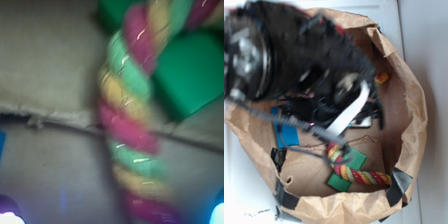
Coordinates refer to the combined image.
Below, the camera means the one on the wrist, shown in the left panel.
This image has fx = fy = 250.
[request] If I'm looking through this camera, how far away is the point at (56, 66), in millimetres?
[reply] 117 mm
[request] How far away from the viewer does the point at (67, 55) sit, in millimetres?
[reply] 119 mm
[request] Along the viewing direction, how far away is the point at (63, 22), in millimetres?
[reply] 122 mm
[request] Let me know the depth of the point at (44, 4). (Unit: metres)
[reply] 0.123 m
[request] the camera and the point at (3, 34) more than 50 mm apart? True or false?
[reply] true
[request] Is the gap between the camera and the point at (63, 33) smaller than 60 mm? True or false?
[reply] false
